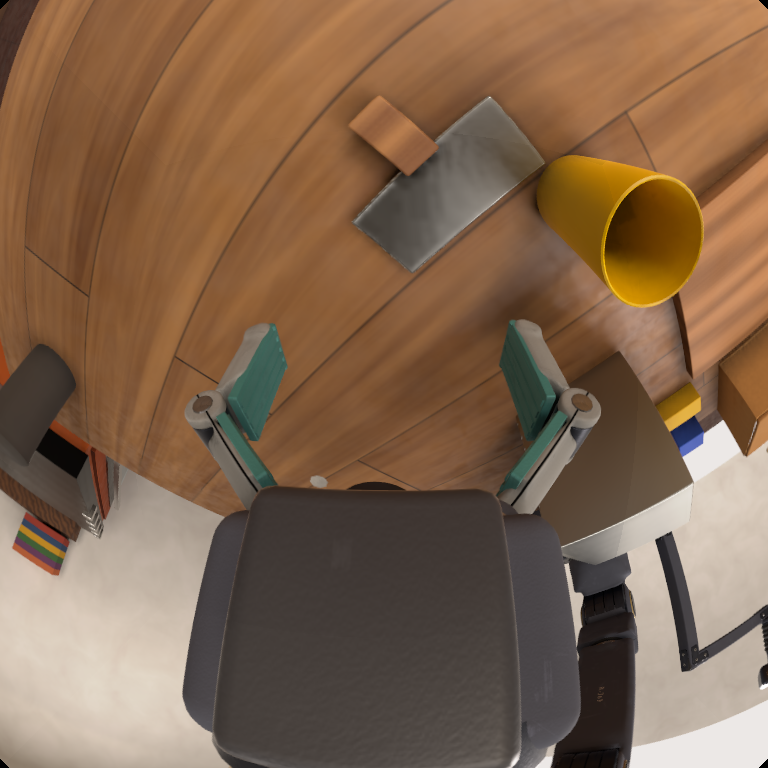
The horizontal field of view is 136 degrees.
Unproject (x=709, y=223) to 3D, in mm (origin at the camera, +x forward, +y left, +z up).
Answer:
(148, -276, 136)

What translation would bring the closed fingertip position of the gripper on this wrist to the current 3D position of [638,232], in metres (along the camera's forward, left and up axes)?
(0.015, -0.165, 0.082)

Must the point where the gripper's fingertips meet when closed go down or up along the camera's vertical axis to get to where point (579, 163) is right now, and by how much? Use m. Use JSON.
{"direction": "up", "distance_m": 0.113}

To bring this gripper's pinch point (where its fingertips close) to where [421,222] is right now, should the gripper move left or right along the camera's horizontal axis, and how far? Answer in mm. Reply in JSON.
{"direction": "right", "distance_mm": 22}

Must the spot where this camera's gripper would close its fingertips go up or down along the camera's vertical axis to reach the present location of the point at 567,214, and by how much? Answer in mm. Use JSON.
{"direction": "up", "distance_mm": 76}

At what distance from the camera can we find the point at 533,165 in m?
0.164

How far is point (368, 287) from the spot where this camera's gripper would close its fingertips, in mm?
125

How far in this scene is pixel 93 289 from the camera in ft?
0.766

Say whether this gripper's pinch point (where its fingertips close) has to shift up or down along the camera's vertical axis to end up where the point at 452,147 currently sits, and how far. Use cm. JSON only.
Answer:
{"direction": "up", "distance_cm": 13.1}

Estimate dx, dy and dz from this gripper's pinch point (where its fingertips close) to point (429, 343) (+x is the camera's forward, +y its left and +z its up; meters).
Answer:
(0.146, -0.037, 0.018)

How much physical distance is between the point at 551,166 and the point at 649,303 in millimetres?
110

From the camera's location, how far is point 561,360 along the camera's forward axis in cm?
28.7

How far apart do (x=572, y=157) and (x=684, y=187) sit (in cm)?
8.7

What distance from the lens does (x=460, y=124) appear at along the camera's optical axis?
0.151 meters

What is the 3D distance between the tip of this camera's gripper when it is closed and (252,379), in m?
0.059

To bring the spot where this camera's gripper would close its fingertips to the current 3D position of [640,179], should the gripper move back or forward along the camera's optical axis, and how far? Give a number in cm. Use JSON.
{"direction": "back", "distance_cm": 4.6}

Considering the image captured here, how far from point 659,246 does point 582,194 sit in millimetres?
69

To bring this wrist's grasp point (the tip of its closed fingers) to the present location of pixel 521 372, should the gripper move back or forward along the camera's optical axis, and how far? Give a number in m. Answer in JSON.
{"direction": "back", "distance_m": 0.023}

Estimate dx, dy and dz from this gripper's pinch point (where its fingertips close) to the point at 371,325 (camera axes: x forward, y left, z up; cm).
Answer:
(13.5, 1.4, 3.1)

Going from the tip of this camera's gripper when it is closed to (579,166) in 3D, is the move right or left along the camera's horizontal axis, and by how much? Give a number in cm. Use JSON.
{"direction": "right", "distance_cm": 11.0}
